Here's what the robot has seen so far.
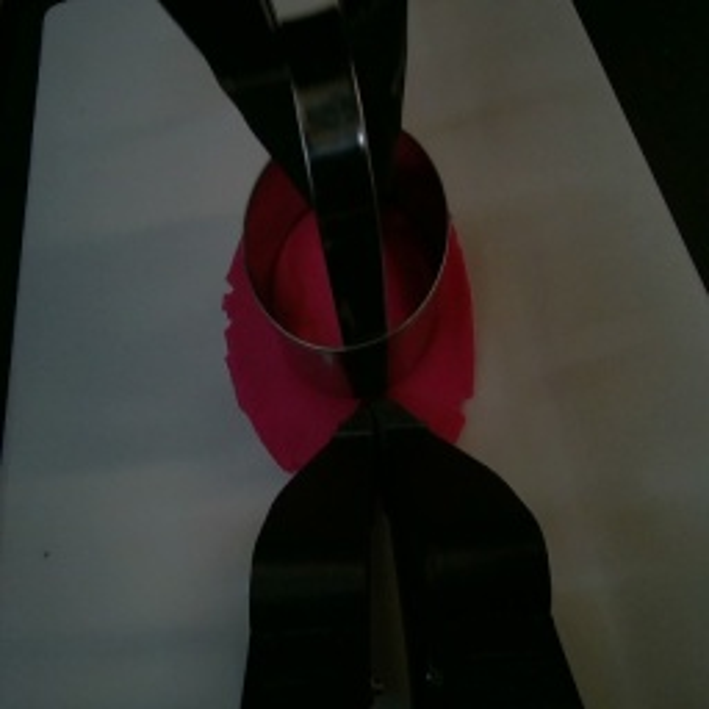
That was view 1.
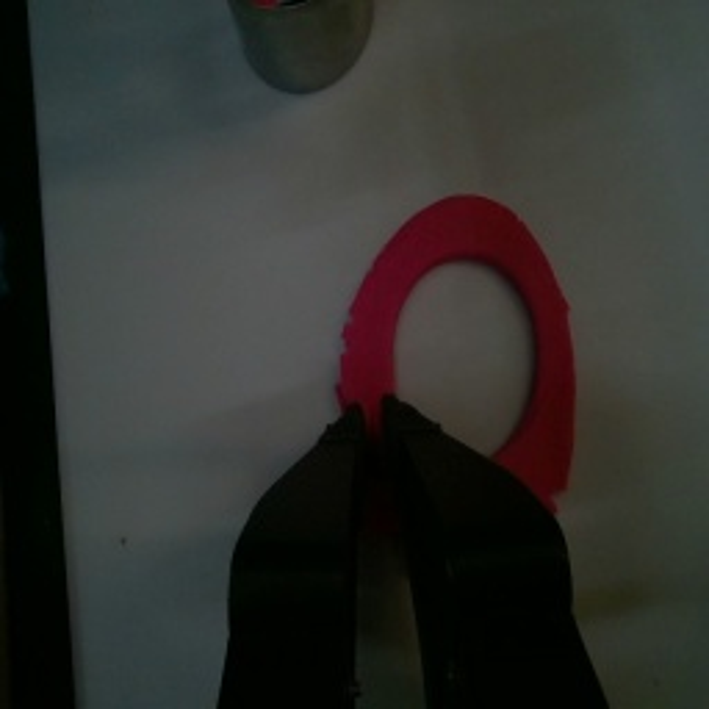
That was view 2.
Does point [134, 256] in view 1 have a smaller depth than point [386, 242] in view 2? No
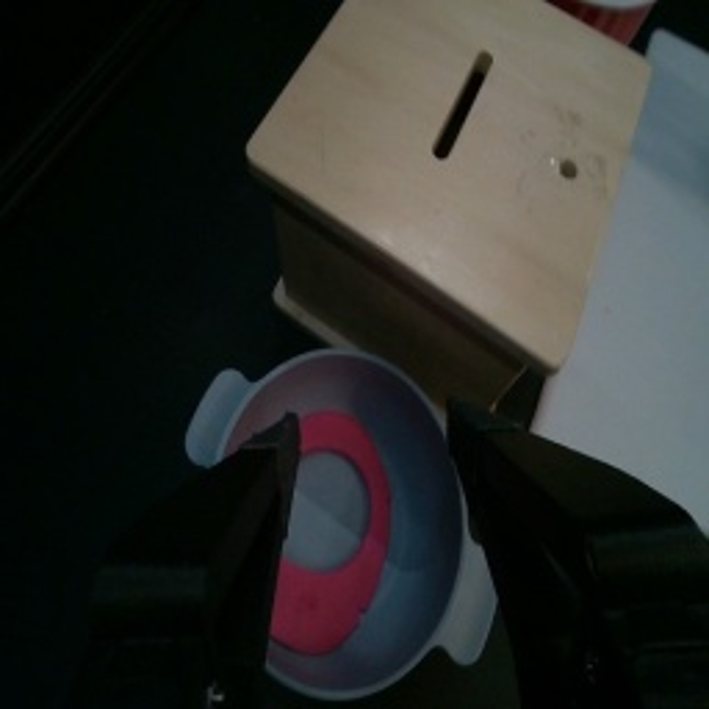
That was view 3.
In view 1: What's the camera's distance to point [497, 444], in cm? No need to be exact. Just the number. 14
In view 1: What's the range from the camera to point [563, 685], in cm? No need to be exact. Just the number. 6
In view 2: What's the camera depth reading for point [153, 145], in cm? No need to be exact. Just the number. 16
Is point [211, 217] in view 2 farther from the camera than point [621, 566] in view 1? Yes
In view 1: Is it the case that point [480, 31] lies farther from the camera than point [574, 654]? Yes
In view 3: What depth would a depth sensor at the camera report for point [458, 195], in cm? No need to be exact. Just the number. 19
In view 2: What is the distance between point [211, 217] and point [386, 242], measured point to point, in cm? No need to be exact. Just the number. 6
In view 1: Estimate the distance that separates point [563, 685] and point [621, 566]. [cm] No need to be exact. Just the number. 9
